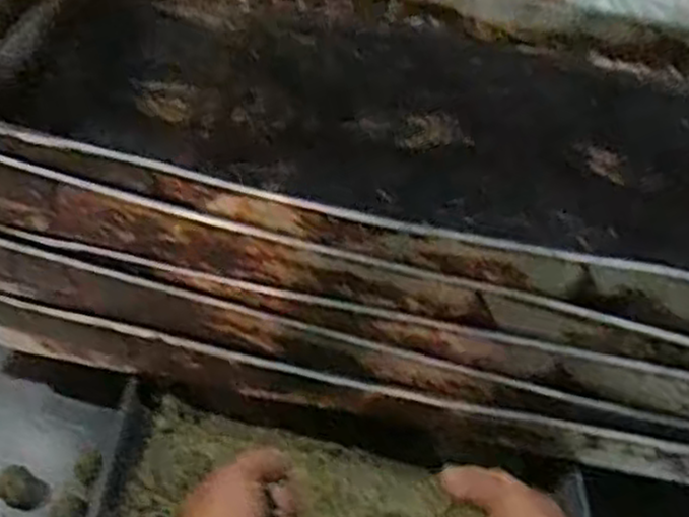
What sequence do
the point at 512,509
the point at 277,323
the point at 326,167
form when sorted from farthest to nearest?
the point at 326,167
the point at 277,323
the point at 512,509

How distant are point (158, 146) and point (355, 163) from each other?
0.157 m

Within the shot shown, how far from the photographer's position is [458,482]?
0.537 m

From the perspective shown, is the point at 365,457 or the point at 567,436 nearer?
the point at 567,436

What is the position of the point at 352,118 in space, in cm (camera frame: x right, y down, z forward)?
(0.5, -11.7, 69.2)

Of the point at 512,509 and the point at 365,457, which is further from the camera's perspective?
the point at 365,457

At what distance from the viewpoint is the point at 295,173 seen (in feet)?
2.082

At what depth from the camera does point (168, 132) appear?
65.1cm

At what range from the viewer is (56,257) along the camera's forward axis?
583mm

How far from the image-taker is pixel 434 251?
1.715ft

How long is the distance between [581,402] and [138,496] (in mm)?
338

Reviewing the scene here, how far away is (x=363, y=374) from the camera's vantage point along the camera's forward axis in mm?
604

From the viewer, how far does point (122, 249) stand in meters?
0.566

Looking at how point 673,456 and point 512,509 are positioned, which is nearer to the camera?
point 512,509

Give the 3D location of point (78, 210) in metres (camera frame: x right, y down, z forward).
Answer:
(-0.186, -0.033, 0.551)

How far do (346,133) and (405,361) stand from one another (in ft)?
0.665

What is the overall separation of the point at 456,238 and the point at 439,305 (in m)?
0.057

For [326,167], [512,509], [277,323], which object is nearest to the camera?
[512,509]

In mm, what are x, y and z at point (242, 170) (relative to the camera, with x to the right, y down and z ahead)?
(-80, -68, 624)

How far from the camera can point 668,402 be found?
0.585 metres

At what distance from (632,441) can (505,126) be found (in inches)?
10.95

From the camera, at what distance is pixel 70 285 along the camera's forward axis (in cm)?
60.2

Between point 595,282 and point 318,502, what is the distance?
271mm
